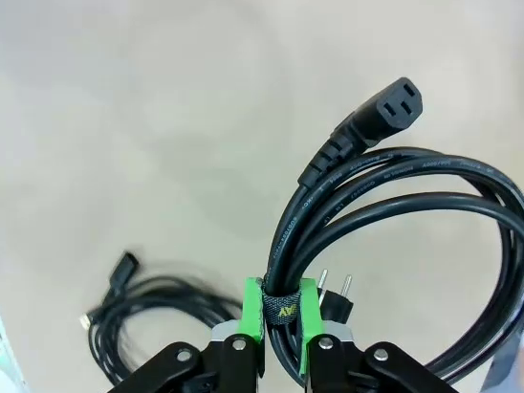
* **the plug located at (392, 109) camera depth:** 11.0 cm
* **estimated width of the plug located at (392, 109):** 1.4 cm
